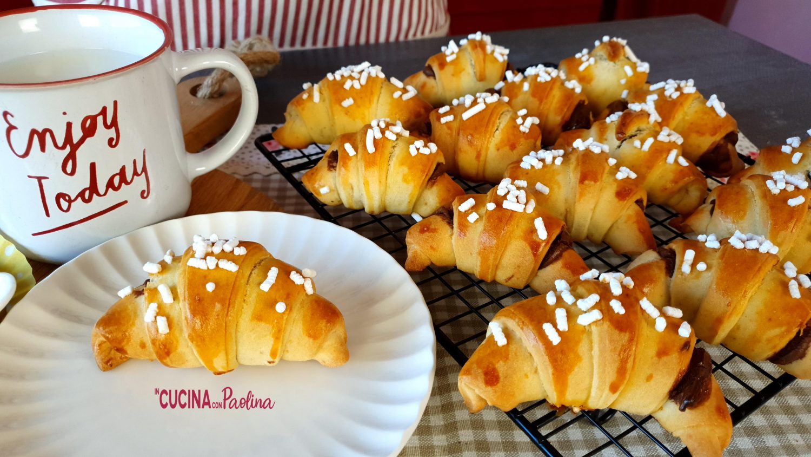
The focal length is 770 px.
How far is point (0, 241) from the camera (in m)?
0.351
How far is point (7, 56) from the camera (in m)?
0.354
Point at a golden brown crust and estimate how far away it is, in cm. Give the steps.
Location: (221, 317)
Edges: (97, 322), (340, 315)
Size in pixels = √((340 - 97)² + (322 - 315)²) = 243 px
Actual size ≈ 9.8 cm
Depth = focal length × actual size / size in pixels = 770 × 9.8 / 243 = 31.1 cm
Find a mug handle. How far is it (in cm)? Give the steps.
Location: (246, 109)
Edges: (215, 49), (223, 162)
Size in pixels = √((223 - 215)² + (162 - 49)²) = 113 px
Actual size ≈ 5.8 cm
Depth = focal length × actual size / size in pixels = 770 × 5.8 / 113 = 39.5 cm
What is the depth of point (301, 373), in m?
0.315
